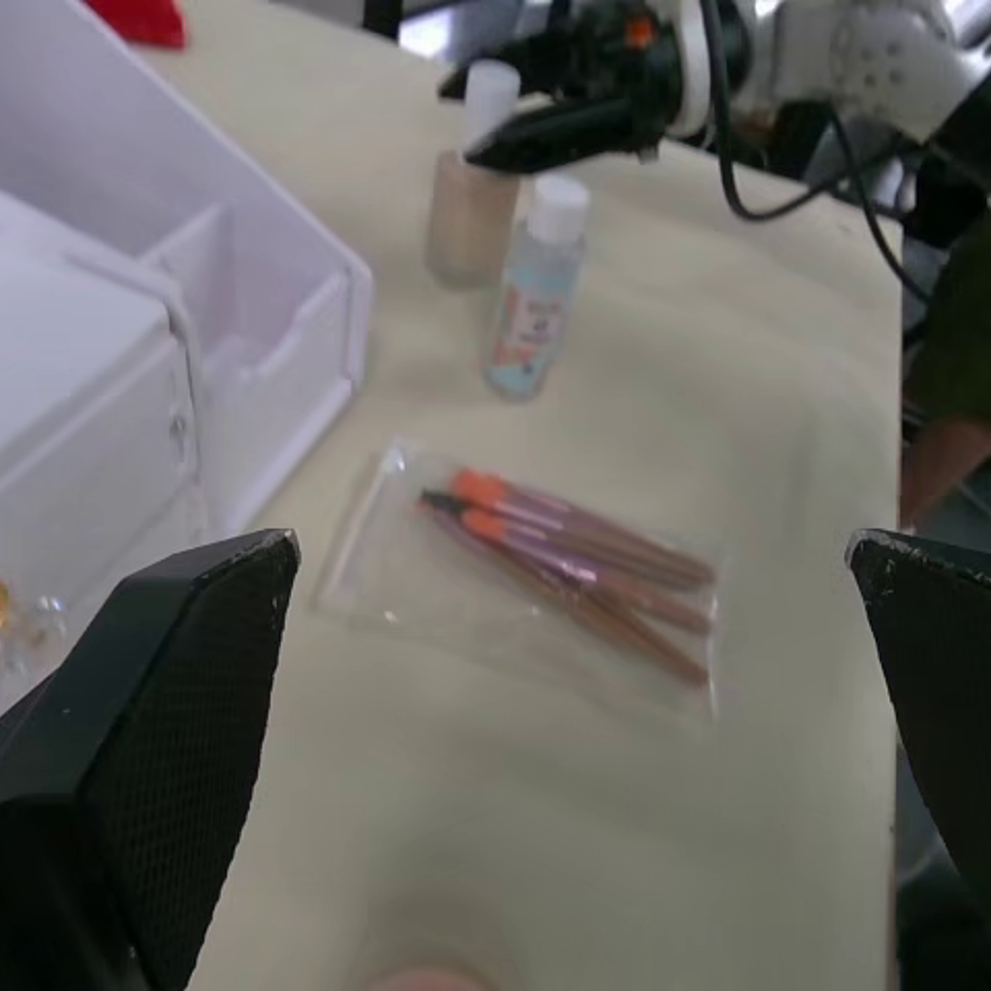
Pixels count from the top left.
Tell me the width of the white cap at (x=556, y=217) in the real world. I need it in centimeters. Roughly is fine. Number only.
2
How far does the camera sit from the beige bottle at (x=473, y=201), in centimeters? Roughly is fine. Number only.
40
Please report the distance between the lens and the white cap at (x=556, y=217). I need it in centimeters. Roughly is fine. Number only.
33
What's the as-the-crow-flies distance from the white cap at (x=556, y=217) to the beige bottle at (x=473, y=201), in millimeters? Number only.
85
